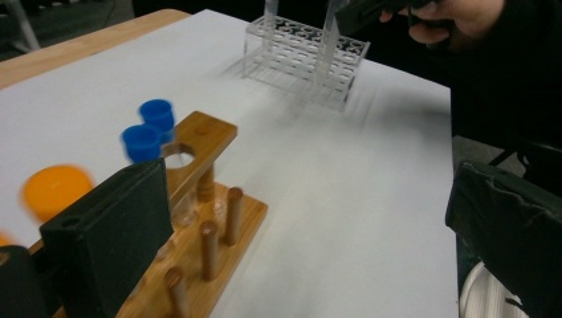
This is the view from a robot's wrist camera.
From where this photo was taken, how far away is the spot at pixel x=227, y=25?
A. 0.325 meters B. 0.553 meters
B.

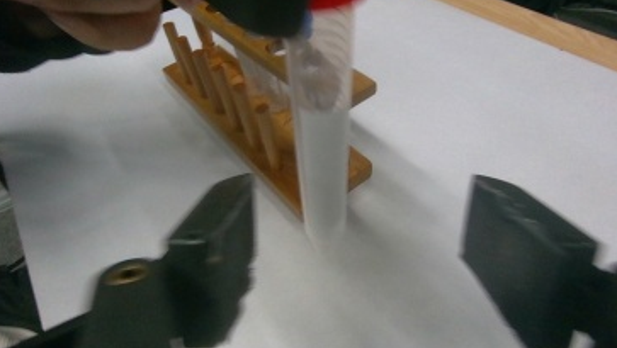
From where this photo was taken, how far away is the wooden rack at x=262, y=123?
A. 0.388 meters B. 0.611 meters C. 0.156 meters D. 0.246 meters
D.

